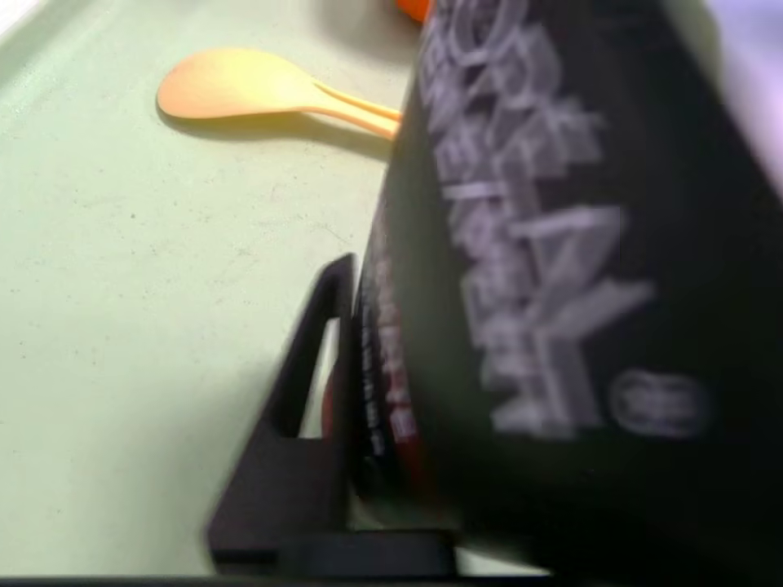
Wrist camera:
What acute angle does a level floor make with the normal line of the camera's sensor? ~59°
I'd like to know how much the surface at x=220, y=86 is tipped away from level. ~12°
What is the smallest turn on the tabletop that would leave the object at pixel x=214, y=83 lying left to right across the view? ~1°
